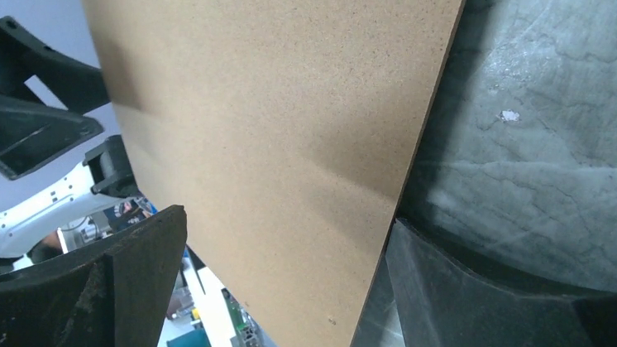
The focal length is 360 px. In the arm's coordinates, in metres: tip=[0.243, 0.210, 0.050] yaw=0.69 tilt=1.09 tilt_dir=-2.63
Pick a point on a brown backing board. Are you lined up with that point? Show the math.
Brown backing board: at (271, 69)
Where the gripper would land if lowered vertically: (324, 198)
Error right in the picture ≈ -0.036 m
Error up in the picture ≈ 0.046 m
Picture right, in the arm's axes = (cos(yaw), sin(yaw)) = (cos(0.69), sin(0.69)) = (0.771, 0.637)
Picture up, in the arm's axes = (-sin(yaw), cos(yaw)) = (-0.637, 0.771)
Move = error right · picture right + error up · picture up = -0.036 · (0.771, 0.637) + 0.046 · (-0.637, 0.771) = (-0.057, 0.013) m
Target = tip + move = (0.243, 0.210) + (-0.057, 0.013) = (0.186, 0.223) m
Distance to move = √((-0.057)² + 0.013²) = 0.058 m
Lined up (within 0.02 m)? 0.058 ≥ 0.02, so no
